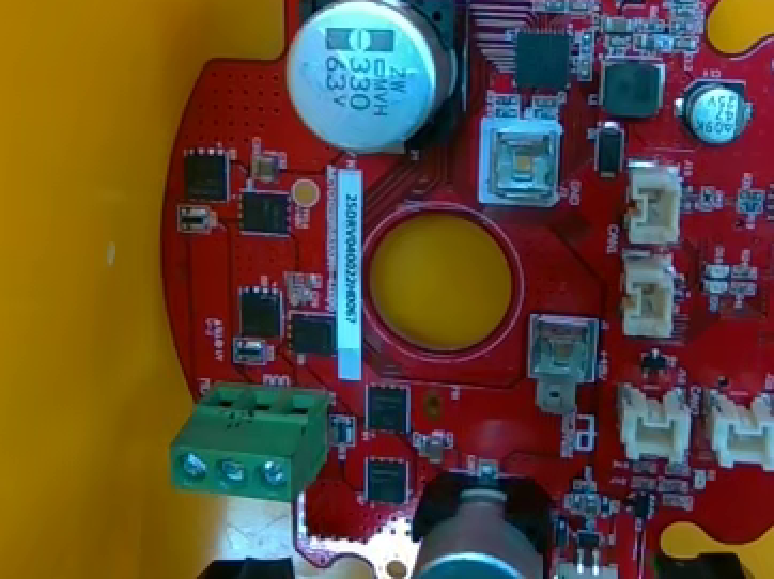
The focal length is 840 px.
In the picture, would the green connector at pixel (231, 436) be moved right or left to get to the red circuit board at pixel (747, 300)? right
Vertical direction only, in the image: which way is the green connector at pixel (231, 436) from the red circuit board at pixel (747, 300), up or down? down
Is the measured width of the green connector at pixel (231, 436) below 0.3 inches? (yes/no) no
